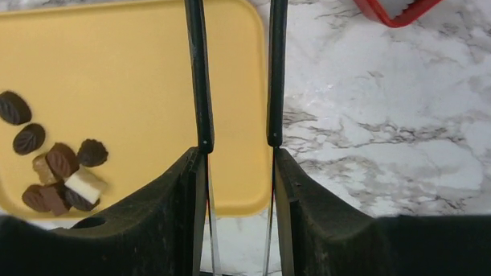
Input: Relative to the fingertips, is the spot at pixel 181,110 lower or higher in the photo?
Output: higher
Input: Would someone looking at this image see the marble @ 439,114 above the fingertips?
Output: yes
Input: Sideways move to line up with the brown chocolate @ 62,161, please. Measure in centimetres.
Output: left 18.8 centimetres
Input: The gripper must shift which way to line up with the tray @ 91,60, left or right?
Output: left
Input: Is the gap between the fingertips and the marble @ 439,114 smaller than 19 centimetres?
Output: no
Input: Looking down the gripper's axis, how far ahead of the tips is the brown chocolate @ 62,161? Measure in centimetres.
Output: 10.4 centimetres
